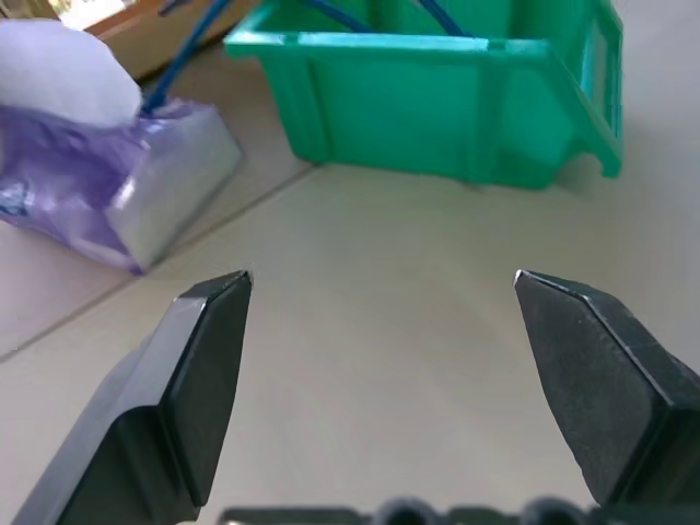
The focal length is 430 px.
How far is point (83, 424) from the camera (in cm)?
5.7
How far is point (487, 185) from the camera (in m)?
0.233
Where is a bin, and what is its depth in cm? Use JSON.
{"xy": [499, 106], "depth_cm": 18.6}
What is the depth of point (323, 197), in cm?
25.2
